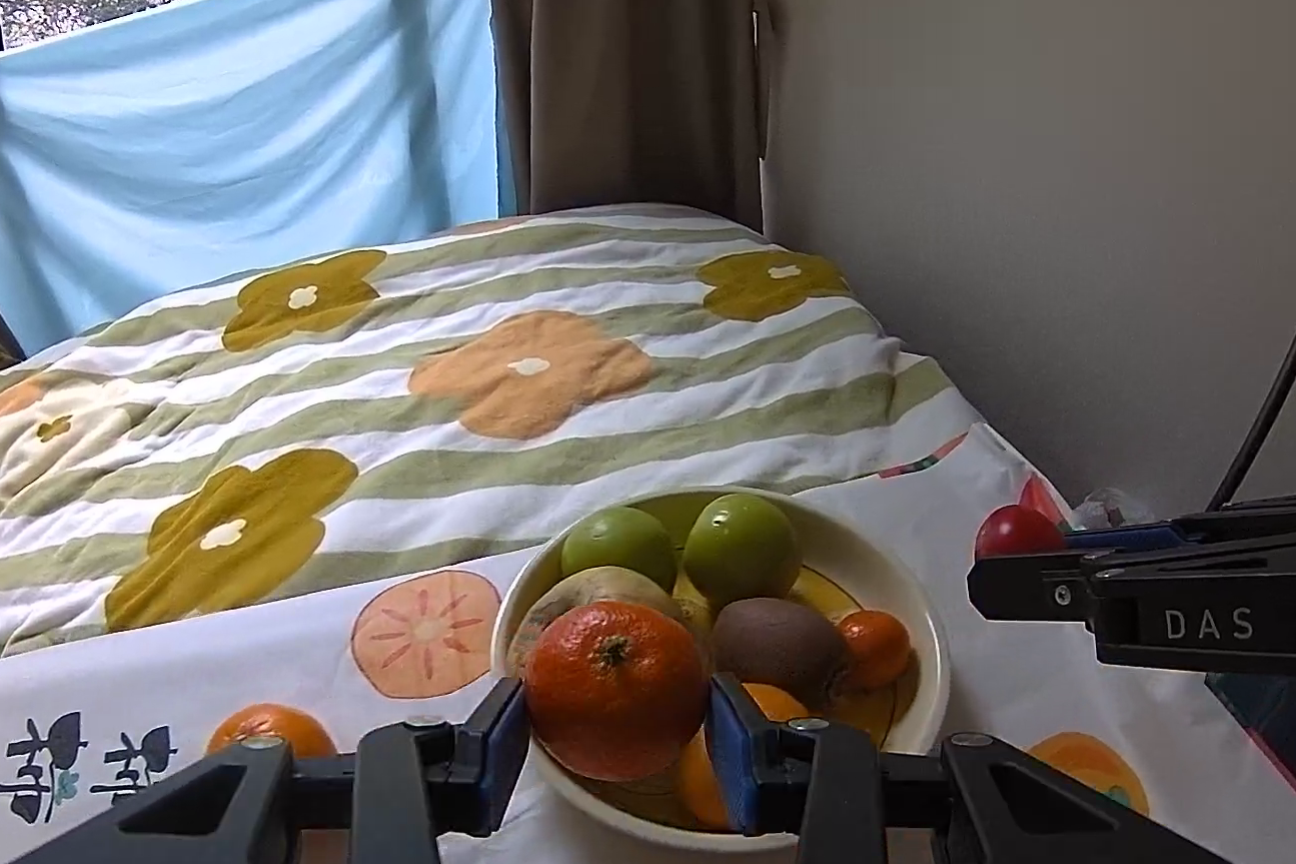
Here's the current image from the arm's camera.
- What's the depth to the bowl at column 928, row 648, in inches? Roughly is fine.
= 12
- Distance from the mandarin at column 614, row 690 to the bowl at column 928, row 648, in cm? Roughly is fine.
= 23
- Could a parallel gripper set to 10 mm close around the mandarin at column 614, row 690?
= No
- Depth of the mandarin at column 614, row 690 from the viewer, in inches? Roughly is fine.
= 5
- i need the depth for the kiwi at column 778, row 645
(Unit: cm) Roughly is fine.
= 30
